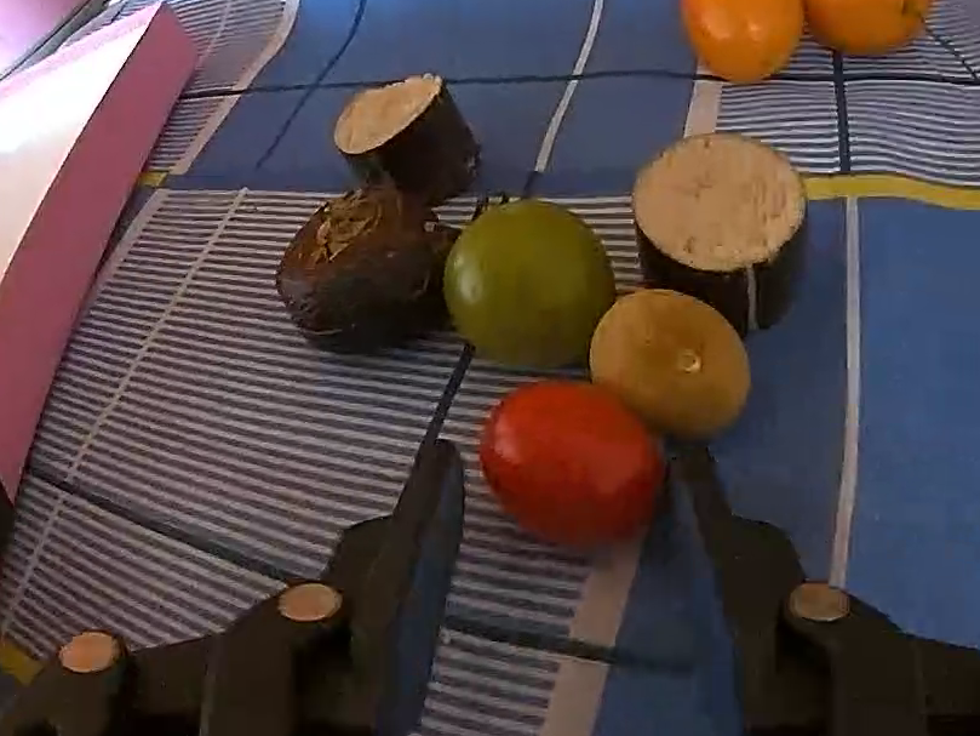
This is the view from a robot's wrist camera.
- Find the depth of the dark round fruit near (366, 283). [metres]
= 0.15
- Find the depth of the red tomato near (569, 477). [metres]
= 0.11
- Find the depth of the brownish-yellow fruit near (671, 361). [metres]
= 0.12
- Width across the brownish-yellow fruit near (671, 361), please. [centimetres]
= 3
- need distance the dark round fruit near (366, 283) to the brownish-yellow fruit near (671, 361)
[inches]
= 3
